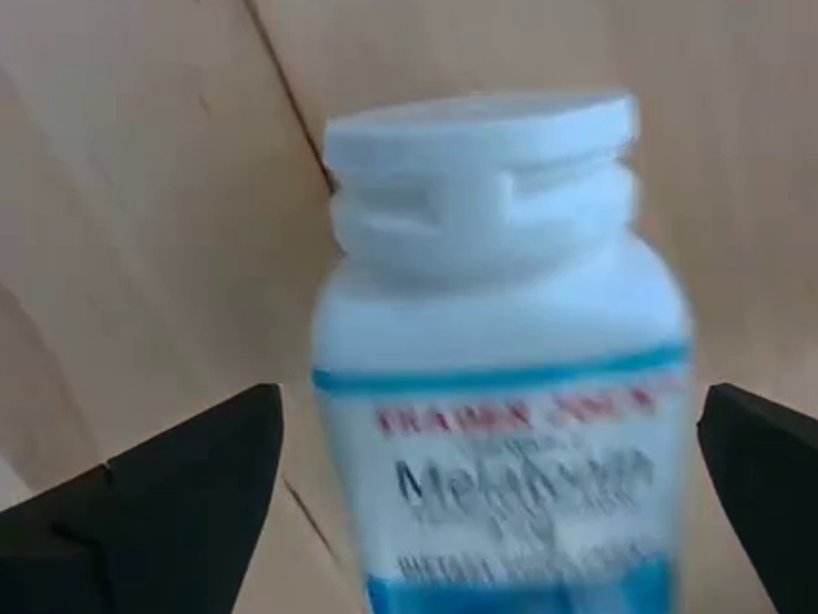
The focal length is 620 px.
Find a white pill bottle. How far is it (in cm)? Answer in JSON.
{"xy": [498, 391], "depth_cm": 7.5}
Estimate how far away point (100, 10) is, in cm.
9.9
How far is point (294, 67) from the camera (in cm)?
10.3
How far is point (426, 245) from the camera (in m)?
0.07
